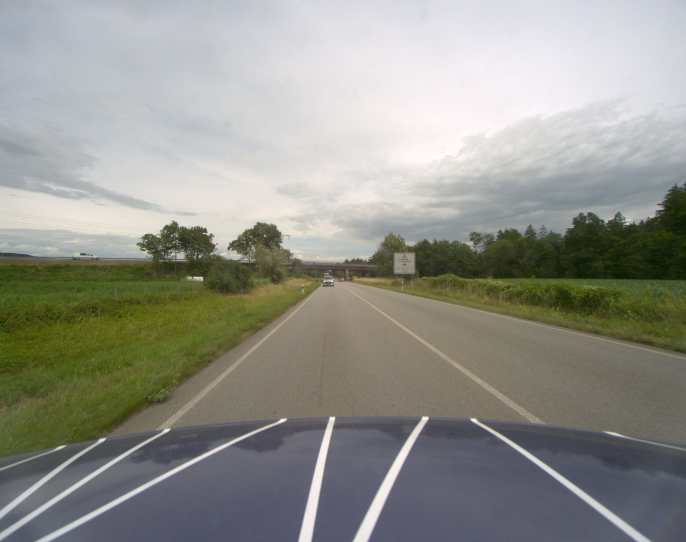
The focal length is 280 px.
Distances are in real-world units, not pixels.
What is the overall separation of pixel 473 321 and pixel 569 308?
266 inches

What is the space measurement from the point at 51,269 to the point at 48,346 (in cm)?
7411

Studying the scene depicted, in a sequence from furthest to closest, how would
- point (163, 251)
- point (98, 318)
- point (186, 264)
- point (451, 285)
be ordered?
point (186, 264) > point (163, 251) > point (451, 285) > point (98, 318)

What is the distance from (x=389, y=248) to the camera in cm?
5142

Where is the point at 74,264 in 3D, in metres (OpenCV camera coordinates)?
(-60.96, -1.38, 60.16)

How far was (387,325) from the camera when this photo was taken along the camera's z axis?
29.9ft

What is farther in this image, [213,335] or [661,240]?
[661,240]

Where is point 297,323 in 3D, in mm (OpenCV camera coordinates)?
(-1697, 1947, 10067)

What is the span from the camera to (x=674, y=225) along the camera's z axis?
274 feet

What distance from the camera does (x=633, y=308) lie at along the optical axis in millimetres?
11254

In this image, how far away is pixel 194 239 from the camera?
2774 inches

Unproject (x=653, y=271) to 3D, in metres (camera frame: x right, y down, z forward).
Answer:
(80.43, 0.26, 74.63)

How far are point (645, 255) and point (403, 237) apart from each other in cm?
7280

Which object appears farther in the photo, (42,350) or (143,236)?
(143,236)

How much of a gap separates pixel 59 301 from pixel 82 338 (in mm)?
16365

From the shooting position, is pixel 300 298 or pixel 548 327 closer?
pixel 548 327

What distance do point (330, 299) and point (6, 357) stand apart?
15.4m

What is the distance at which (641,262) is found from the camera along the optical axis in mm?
77247

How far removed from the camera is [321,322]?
33.0 feet

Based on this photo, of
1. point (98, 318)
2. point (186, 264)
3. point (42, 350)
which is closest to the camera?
point (42, 350)

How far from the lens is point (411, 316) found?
36.0 feet

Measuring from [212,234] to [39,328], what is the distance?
7232 centimetres

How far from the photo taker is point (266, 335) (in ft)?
26.2
